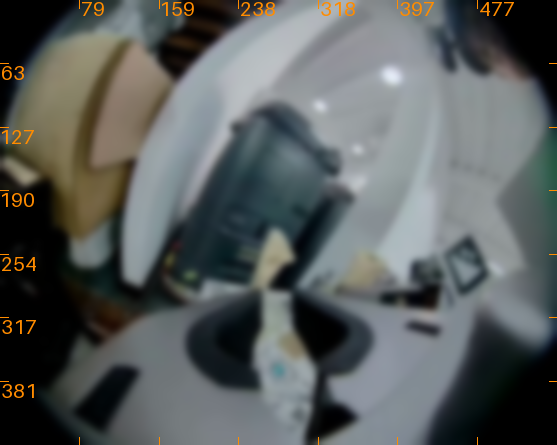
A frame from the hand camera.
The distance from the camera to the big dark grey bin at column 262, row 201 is fifty-three centimetres.
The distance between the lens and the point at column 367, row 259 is sixteen centimetres.
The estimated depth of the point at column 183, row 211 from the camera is eighty-nine centimetres.
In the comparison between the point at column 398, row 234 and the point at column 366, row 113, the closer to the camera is the point at column 398, row 234.
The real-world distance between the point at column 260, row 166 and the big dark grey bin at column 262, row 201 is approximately fourteen centimetres.
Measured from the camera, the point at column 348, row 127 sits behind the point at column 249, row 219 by three hundred ninety-eight centimetres.
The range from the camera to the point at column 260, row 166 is forty-seven centimetres.
